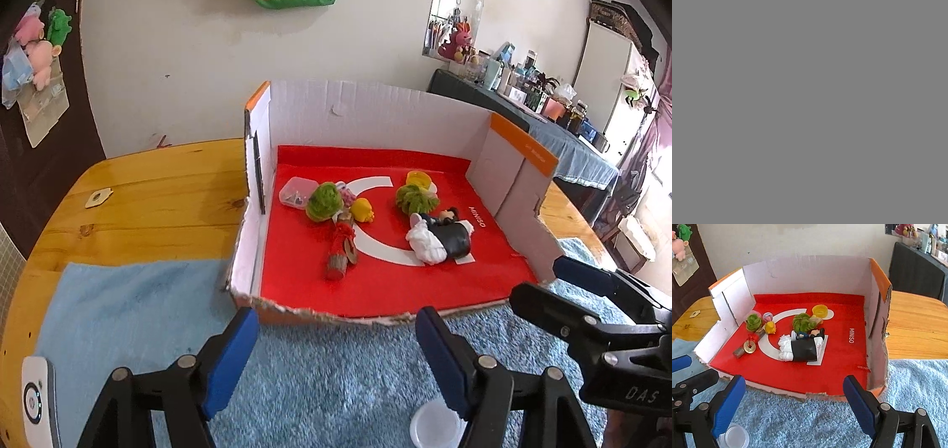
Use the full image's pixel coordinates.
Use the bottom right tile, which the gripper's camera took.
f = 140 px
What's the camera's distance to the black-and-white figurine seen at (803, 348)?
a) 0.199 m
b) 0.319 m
a) 0.199 m
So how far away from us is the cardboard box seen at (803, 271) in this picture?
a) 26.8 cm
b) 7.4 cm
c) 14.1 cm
a) 26.8 cm
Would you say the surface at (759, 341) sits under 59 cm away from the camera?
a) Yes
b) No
a) Yes
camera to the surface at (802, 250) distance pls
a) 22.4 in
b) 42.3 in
b) 42.3 in
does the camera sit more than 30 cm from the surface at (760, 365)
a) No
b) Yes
a) No
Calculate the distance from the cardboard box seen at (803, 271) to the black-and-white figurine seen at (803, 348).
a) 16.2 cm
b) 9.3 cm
a) 16.2 cm
